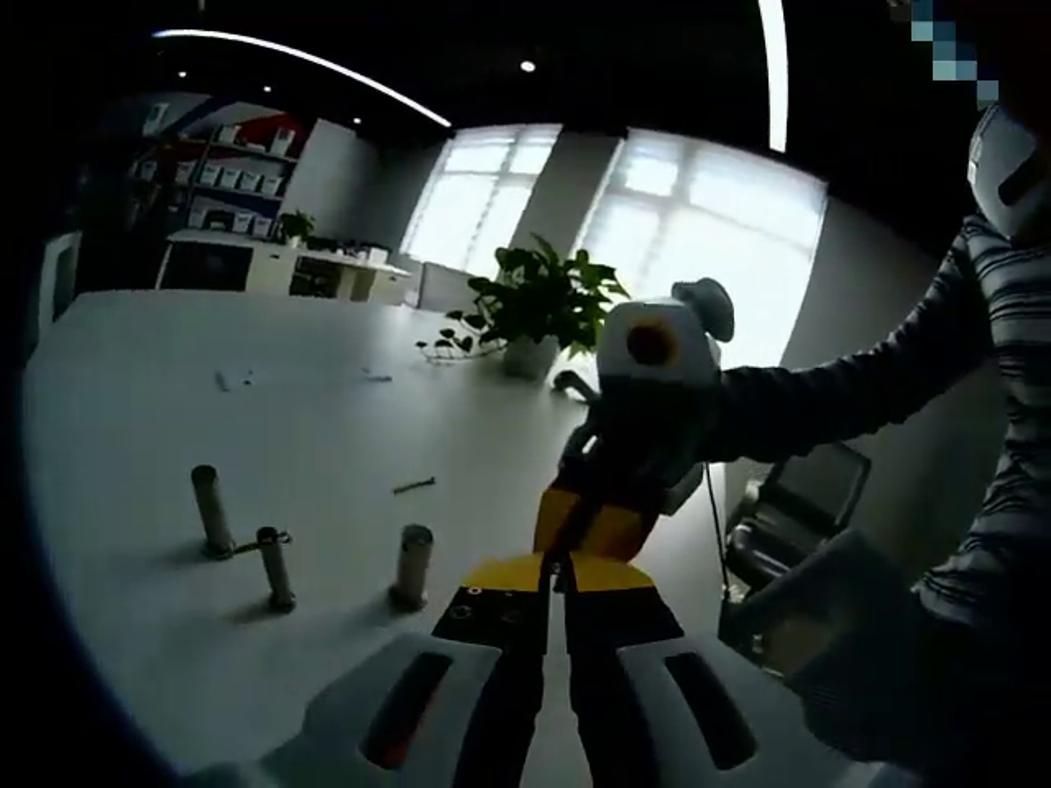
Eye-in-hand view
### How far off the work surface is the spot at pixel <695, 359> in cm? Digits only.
21.2

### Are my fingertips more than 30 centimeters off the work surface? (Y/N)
N

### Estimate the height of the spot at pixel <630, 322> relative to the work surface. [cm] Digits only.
21.5

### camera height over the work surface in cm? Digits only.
21.0

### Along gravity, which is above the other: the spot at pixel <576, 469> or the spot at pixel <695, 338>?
spot at pixel <695, 338>

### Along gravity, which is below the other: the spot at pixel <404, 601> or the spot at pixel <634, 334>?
spot at pixel <404, 601>

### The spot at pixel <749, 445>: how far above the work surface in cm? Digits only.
17.0

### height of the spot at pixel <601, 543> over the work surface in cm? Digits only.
12.3

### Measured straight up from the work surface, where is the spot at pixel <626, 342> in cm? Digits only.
20.3

